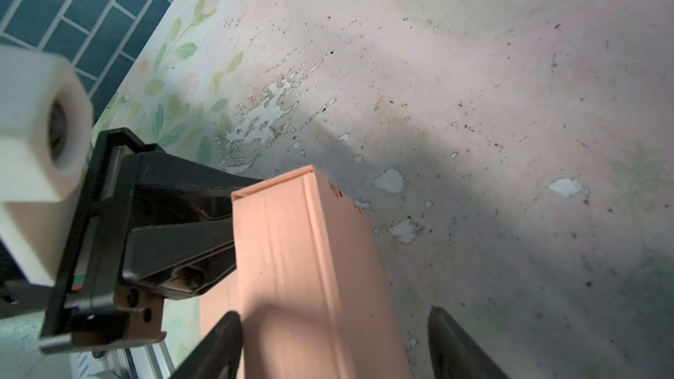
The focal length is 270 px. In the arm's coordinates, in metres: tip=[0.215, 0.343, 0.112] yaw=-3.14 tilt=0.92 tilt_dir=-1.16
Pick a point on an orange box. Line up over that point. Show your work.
Orange box: at (318, 313)
Spot straight below the gripper: (327, 324)
Gap right in the picture ≈ -0.001 m
Gap up in the picture ≈ 0.004 m
Picture right, in the arm's axes = (cos(yaw), sin(yaw)) = (cos(-3.14), sin(-3.14)) = (-1.000, -0.002)
Picture up, in the arm's axes = (-sin(yaw), cos(yaw)) = (0.002, -1.000)
Move = gap right × picture right + gap up × picture up = -0.001 × (-1.000, -0.002) + 0.004 × (0.002, -1.000) = (0.001, -0.004) m
New position = tip + move = (0.215, 0.343) + (0.001, -0.004) = (0.216, 0.339) m
Distance to move = √(0.001² + (-0.004)²) = 0.004 m
Already lined up (within 0.02 m)? 0.004 < 0.02, so yes
